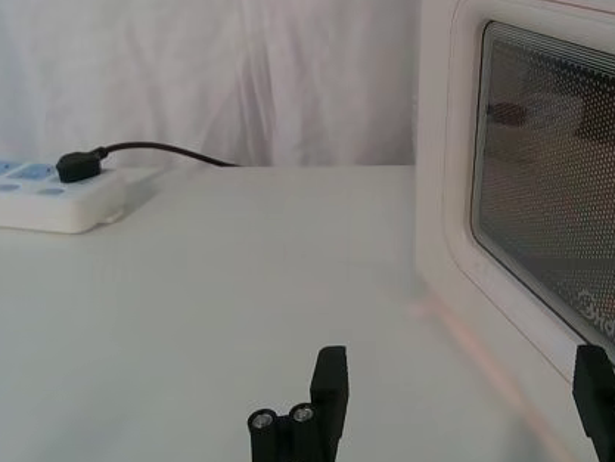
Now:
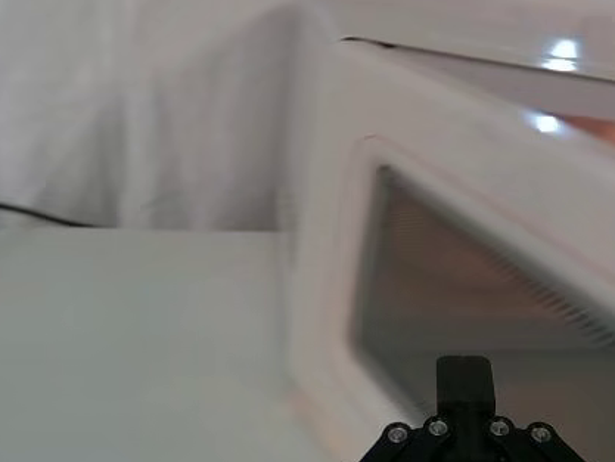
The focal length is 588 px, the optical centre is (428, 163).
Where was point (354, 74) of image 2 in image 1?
out of view
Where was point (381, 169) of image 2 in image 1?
[485, 26]
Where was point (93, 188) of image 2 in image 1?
[248, 132]
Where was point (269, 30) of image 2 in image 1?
out of view
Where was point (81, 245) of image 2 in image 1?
[237, 178]
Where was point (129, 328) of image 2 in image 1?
[273, 239]
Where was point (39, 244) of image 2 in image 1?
[202, 178]
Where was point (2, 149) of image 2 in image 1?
[171, 101]
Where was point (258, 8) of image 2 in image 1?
out of view
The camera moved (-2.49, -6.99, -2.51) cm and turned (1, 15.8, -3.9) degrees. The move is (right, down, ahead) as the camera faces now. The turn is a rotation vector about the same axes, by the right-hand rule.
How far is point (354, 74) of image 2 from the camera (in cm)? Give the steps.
Match in image 1: out of view, so can't triangulate
Depth ≈ 32.1 cm
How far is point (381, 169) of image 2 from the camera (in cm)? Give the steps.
Match in image 1: (485, 26)
Lens distortion: small
Corrected for the turn = (485, 26) rotated by (-1, -15.8, 3.9) degrees = (331, 34)
Disparity in y = 34 − 169 = -135 px
Pixels from centre = 34 − 163 = -129 px
Depth = (focal length × move down − pixels from centre × move ahead) / disparity = (588 × (-6.99) − (-129) × (-2.51)) / (-135) = (-4110.12 − 323.79) / (-135) = -4433.91 / (-135) = 32.8 cm
